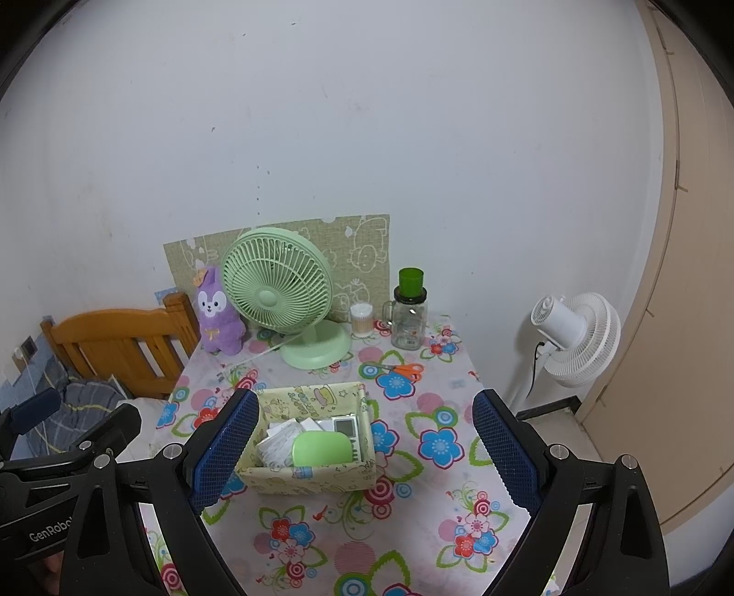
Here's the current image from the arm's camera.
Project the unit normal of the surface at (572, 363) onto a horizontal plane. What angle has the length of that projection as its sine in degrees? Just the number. 63
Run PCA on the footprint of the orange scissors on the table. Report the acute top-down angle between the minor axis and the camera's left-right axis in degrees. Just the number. 68
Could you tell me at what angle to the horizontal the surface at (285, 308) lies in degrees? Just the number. 79
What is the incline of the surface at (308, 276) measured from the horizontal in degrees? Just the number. 83
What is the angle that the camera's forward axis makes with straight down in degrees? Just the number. 60
